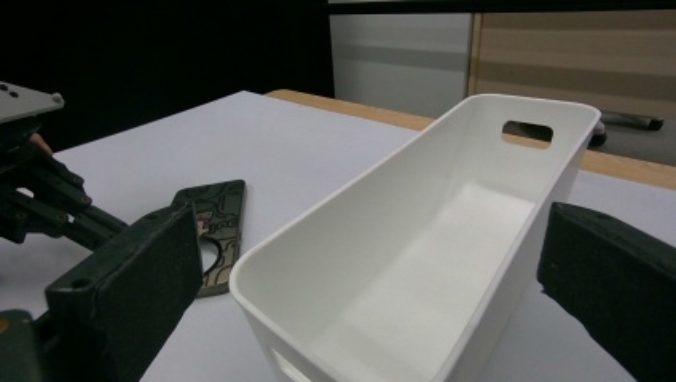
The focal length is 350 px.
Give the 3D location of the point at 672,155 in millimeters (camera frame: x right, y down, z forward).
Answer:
(1408, -150, 1450)

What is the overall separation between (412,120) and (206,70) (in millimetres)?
912

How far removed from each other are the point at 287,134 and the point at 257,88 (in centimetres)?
96.3

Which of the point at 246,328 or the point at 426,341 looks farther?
the point at 246,328

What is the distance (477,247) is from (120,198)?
15.52 inches

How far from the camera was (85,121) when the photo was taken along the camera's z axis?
97.5 cm

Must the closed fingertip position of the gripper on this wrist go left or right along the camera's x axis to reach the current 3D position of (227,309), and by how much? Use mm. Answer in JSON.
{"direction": "left", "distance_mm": 89}

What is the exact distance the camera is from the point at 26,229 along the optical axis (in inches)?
9.76

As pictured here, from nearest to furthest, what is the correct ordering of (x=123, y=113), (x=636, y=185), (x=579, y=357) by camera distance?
(x=579, y=357), (x=636, y=185), (x=123, y=113)

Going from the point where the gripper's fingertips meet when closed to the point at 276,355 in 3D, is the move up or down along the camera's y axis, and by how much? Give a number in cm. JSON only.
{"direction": "down", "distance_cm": 6.7}

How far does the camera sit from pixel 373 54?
1.68 metres

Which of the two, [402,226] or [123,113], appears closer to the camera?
[402,226]

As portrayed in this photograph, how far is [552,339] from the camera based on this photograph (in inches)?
8.23

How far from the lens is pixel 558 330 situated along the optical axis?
0.21 meters

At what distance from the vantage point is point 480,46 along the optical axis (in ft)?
4.51

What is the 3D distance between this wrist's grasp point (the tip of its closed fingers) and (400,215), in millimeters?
157

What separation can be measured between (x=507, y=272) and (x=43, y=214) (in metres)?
0.31

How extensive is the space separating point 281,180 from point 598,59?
1.27 metres

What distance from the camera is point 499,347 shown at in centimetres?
20.8

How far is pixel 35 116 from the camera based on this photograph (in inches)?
10.07

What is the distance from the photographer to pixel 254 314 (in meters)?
0.13

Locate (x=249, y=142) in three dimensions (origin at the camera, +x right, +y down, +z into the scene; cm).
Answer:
(-13.0, -7.2, 51.4)

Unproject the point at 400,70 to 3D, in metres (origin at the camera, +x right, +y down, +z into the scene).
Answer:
(0.300, -0.567, 1.633)

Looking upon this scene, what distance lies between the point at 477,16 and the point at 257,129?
1.17 m

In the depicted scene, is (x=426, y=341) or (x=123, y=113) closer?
(x=426, y=341)

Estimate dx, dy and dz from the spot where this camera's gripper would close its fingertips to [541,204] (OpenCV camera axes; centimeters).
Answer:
(8.9, 0.0, 5.4)

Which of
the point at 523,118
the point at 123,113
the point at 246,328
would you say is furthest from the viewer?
the point at 123,113
